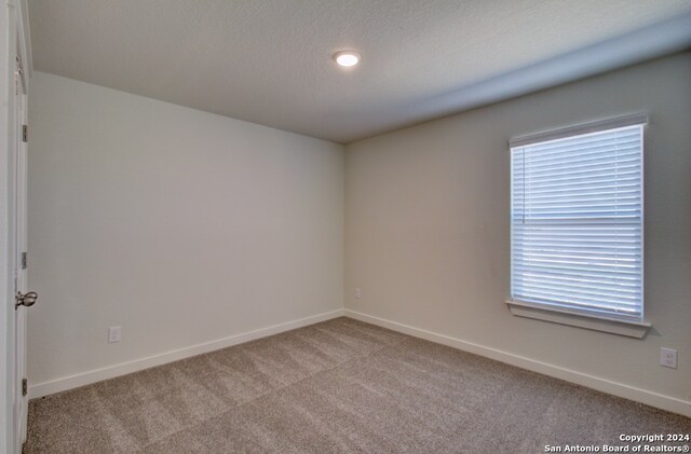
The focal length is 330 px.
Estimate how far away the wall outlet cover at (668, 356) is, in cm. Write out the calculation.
Endpoints: (668, 347), (668, 368)
Physical span ≈ 13.6 cm
Span in pixels = 368 - 347 = 21 px
Distance from the camera = focal length × physical span / span in pixels = 330 × 13.6 / 21 = 213.7 cm
